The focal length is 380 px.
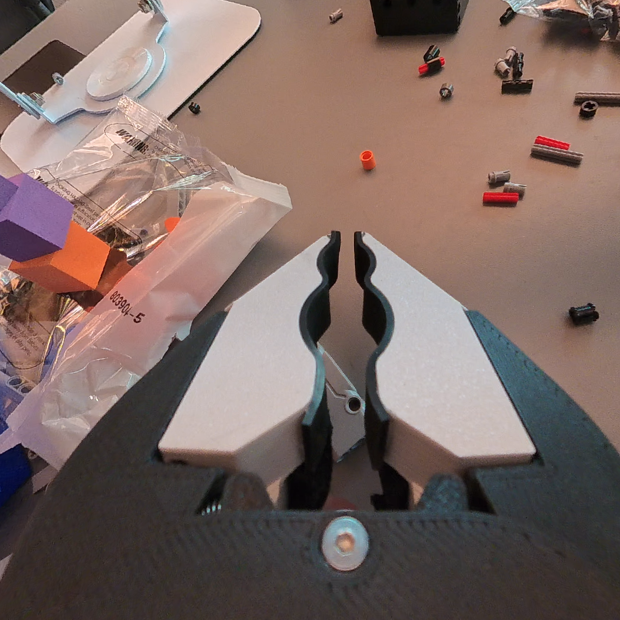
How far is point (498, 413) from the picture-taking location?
0.225ft

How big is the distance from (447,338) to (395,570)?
0.161 ft

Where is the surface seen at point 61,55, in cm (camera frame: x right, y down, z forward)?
(-25.5, -26.8, 40.5)

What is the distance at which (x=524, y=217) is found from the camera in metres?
0.167

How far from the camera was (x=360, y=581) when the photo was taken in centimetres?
4.8

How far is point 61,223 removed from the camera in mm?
186

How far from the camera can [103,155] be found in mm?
262

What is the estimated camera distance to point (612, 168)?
0.524ft

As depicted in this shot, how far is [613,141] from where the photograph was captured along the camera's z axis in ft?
0.537

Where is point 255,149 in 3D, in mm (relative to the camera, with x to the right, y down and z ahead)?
(-34, -108, 250)

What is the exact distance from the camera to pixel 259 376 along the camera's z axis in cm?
8.0

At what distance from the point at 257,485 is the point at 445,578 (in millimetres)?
29

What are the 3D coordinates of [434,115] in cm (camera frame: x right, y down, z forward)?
(7.4, -11.4, 20.8)

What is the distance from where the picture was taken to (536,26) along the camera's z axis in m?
0.204
